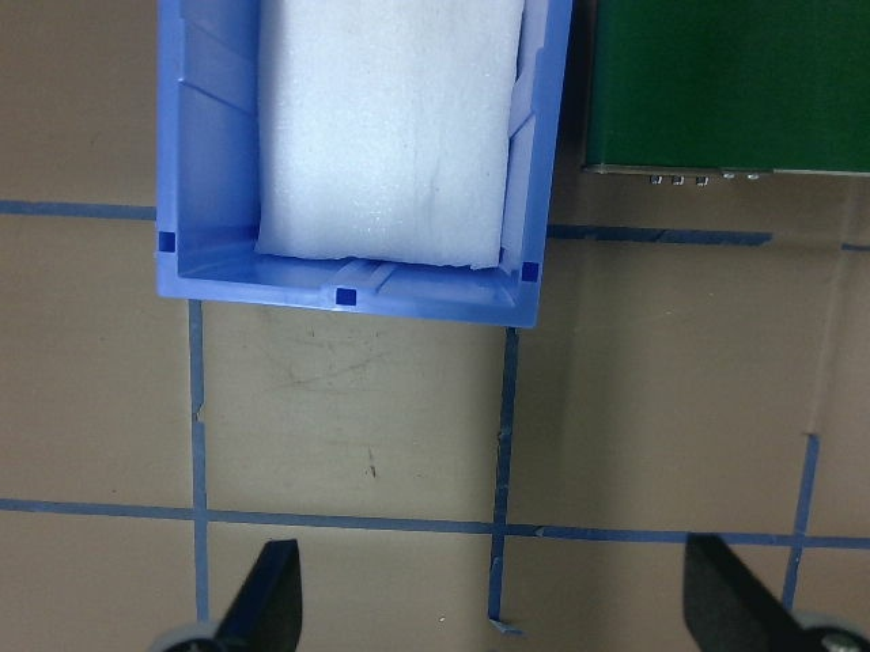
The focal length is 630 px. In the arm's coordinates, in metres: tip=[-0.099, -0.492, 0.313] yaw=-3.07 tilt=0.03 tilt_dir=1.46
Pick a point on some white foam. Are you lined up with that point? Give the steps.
White foam: at (385, 94)
Spot straight below the gripper: (460, 344)
Error right in the image ≈ -0.048 m
Error up in the image ≈ 0.173 m
Image right, in the arm's axes = (cos(yaw), sin(yaw)) = (cos(-3.07), sin(-3.07)) = (-0.997, -0.072)
Image up, in the arm's axes = (-sin(yaw), cos(yaw)) = (0.072, -0.997)
Move = error right × image right + error up × image up = -0.048 × (-0.997, -0.072) + 0.173 × (0.072, -0.997) = (0.060, -0.169) m
Target = tip + move = (-0.099, -0.492) + (0.060, -0.169) = (-0.039, -0.661) m
Distance to move = √(0.060² + (-0.169)²) = 0.179 m
Lined up (within 0.02 m)? 0.179 ≥ 0.02, so no
